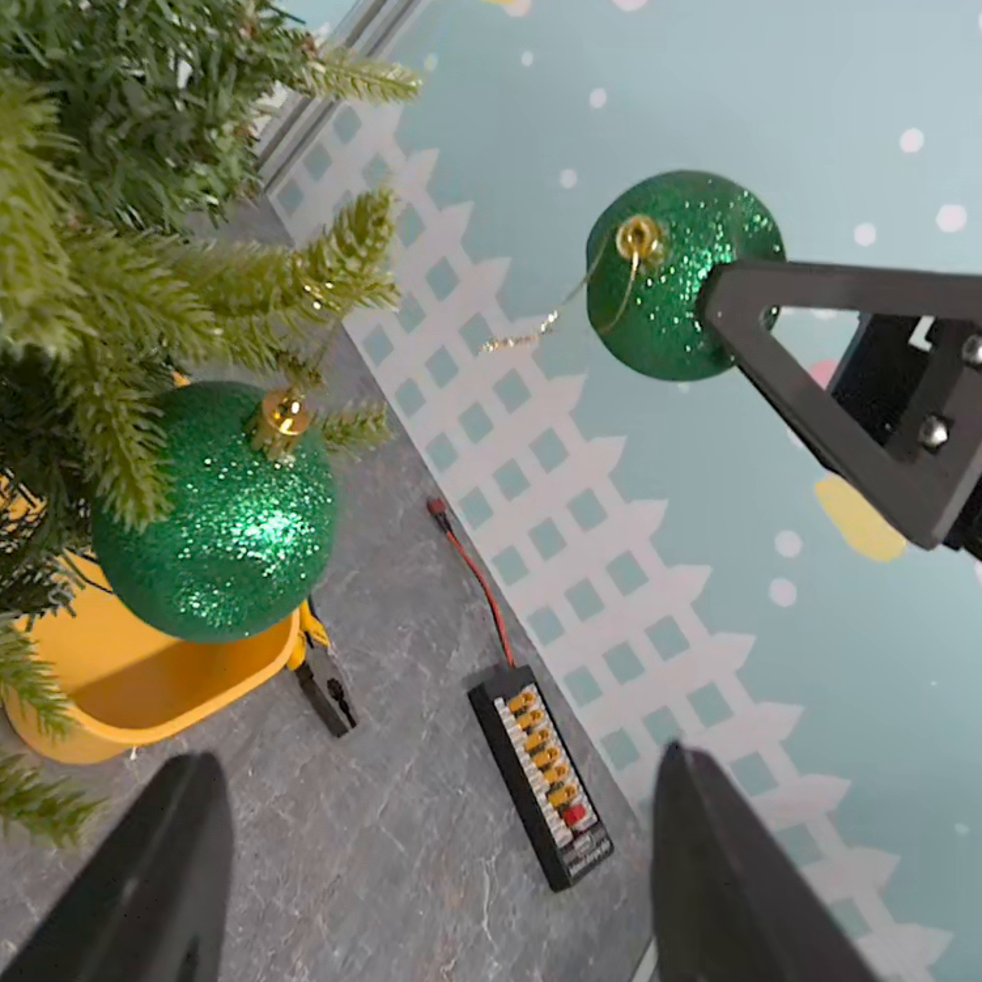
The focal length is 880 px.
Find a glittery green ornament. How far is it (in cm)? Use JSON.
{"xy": [211, 574], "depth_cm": 18.5}
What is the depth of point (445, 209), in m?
0.819
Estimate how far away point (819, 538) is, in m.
0.662
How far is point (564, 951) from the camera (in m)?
0.631
